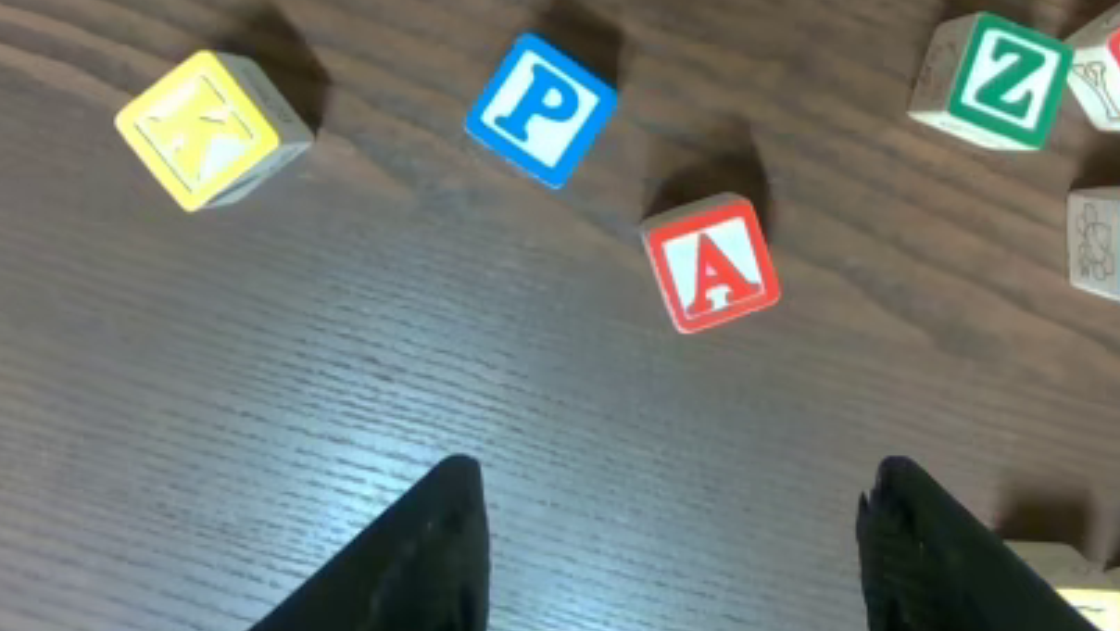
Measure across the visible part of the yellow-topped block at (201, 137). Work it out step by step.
Actual size ~ 3.7 cm
Edge pixels: (154, 174), (272, 84)
Size in the image = sqrt((272 - 154)**2 + (174 - 84)**2) = 148 px
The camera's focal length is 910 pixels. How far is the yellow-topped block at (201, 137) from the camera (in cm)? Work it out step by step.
Depth = focal length * actual size / size in the image = 910 * 3.7 / 148 = 22.8 cm
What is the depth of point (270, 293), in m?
0.259
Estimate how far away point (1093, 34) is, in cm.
25.9
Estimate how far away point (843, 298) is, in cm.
27.5
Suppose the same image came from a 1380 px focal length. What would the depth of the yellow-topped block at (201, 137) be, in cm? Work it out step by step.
Depth = focal length * actual size / size in the image = 1380 * 3.7 / 148 = 34.5 cm
